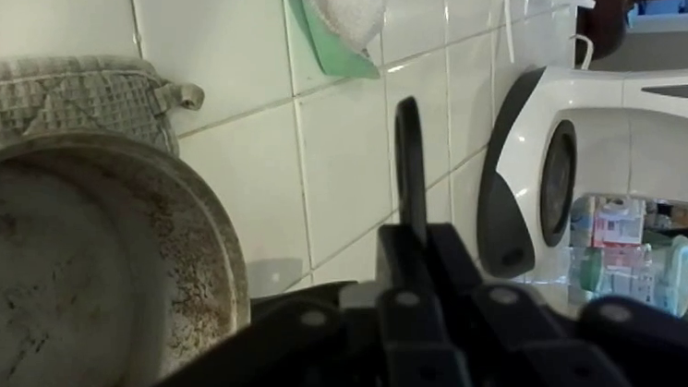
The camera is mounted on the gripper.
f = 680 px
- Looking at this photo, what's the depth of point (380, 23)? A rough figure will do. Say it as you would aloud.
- Eighteen inches.
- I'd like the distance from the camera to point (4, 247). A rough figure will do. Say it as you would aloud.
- Nine inches.
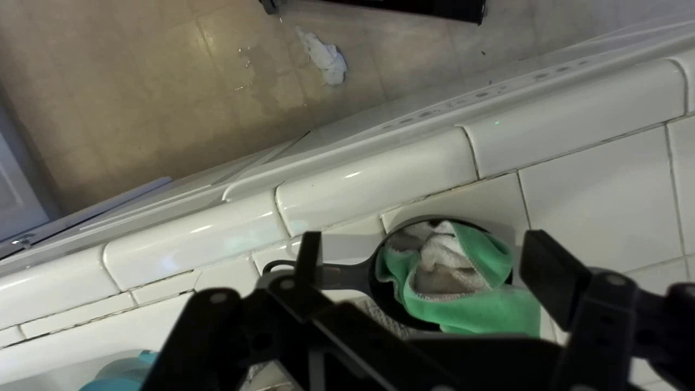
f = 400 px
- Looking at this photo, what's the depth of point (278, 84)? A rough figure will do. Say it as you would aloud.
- Forty-eight inches.
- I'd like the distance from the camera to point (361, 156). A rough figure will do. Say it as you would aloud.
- Thirteen inches.
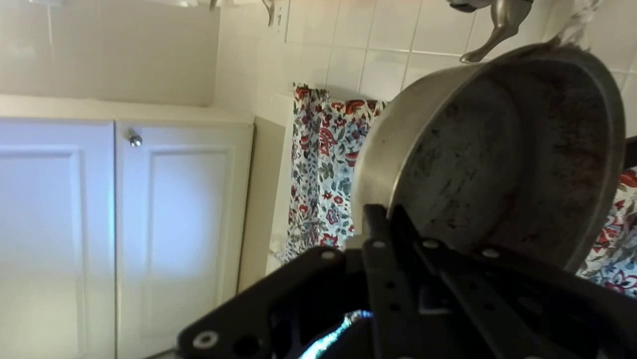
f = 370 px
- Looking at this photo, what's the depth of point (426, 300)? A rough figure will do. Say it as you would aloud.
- Four inches.
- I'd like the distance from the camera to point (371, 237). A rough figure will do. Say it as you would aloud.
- Five inches.
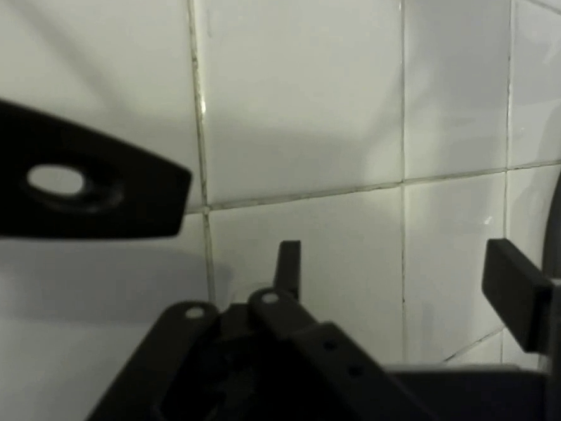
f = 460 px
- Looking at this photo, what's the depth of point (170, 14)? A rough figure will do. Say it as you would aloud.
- Six inches.
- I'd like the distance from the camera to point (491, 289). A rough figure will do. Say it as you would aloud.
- Six inches.
